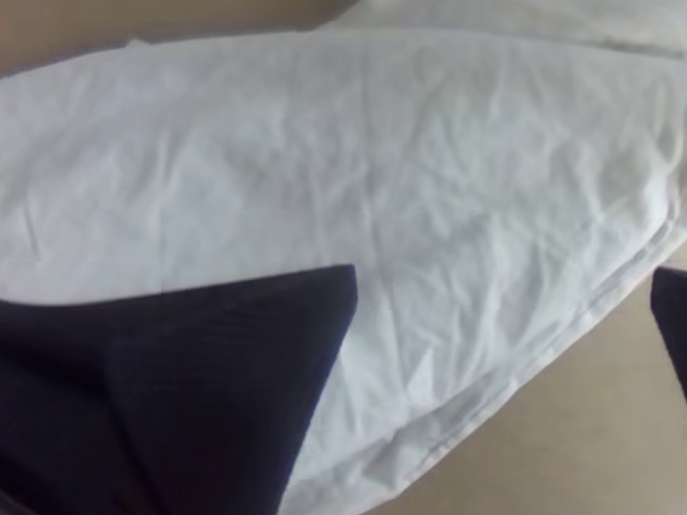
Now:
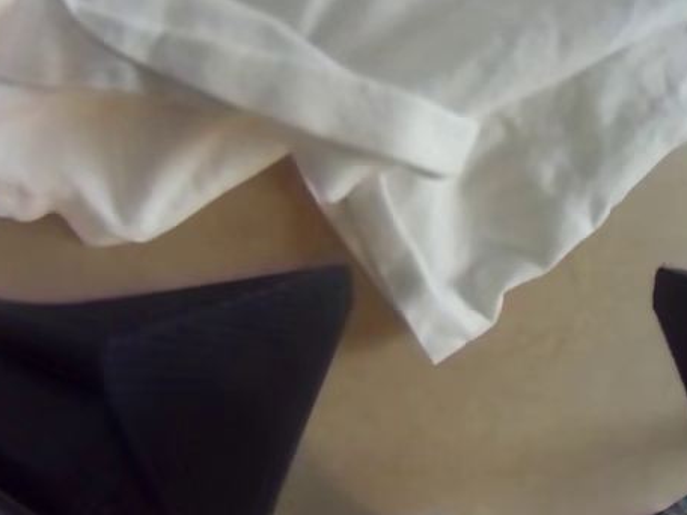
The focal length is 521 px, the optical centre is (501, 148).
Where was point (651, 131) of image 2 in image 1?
[322, 513]
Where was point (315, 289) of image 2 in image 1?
on the gripper
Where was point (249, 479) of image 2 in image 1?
on the gripper
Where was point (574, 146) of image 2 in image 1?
out of view
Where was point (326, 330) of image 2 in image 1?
on the gripper
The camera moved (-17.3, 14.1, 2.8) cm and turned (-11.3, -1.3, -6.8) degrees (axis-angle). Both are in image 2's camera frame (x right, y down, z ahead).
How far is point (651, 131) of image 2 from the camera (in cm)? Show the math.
Match in image 1: (322, 513)
Lens distortion: too large to triangulate
Depth by eye ≈ 21.8 cm
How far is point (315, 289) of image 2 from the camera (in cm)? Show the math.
Match in image 1: it moves with the camera, so can't triangulate
Depth by eye ≈ 9.0 cm
